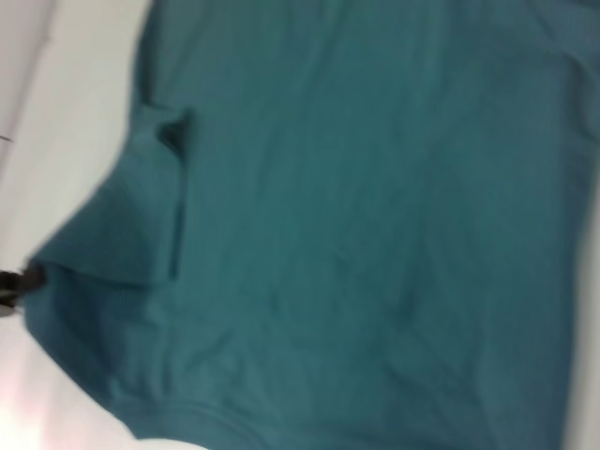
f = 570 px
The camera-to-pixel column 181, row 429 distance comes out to 430 millimeters.
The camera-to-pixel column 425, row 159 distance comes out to 343 millimeters.
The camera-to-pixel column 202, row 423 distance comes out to 416 millimeters.
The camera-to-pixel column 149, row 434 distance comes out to 453 millimeters.
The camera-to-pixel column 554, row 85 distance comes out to 297 millimeters.
